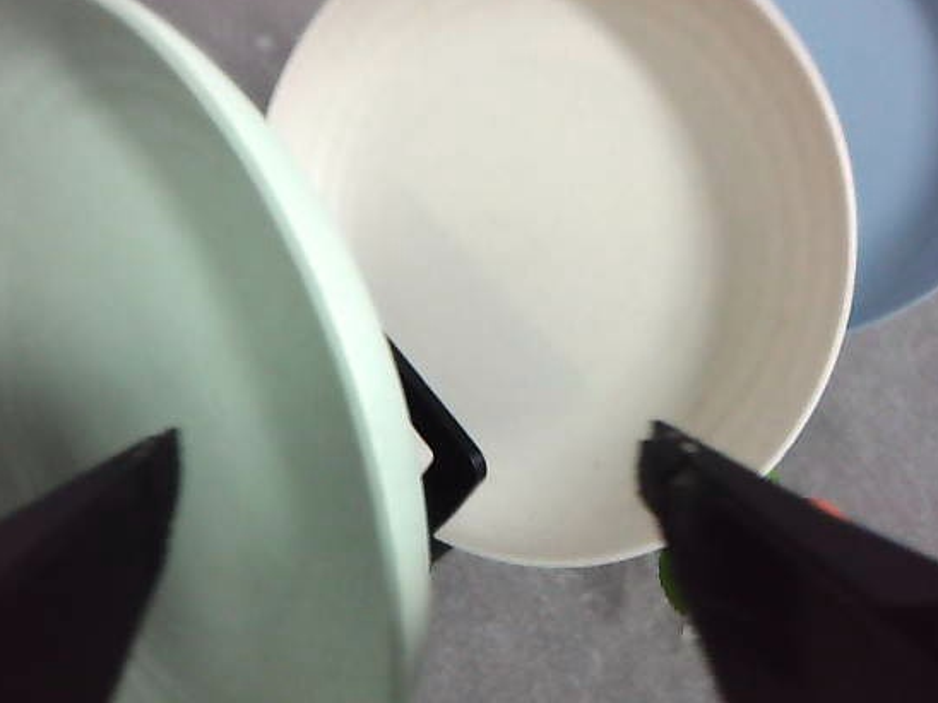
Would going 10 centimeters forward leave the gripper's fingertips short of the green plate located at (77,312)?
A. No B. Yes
A
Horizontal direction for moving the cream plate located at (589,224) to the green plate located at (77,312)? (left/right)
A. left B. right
A
